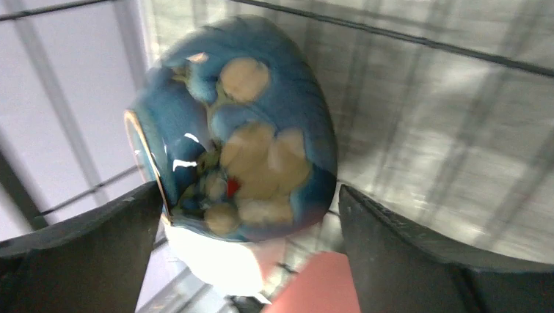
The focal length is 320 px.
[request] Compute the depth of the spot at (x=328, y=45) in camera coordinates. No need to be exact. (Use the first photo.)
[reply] Approximately 17 cm.
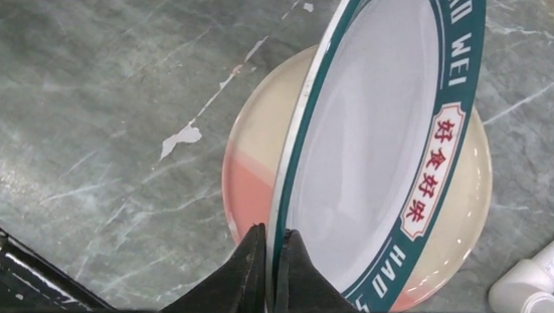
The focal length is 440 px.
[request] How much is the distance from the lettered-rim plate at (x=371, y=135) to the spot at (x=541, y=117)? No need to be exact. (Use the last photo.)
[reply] Approximately 24 cm.
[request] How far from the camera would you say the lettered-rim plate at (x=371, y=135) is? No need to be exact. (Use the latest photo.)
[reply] Approximately 20 cm.
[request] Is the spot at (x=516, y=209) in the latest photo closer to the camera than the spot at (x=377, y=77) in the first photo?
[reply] No.
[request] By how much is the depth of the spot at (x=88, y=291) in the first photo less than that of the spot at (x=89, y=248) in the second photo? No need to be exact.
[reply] 22 cm.
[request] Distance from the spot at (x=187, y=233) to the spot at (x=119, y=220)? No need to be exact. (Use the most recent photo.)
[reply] Approximately 5 cm.
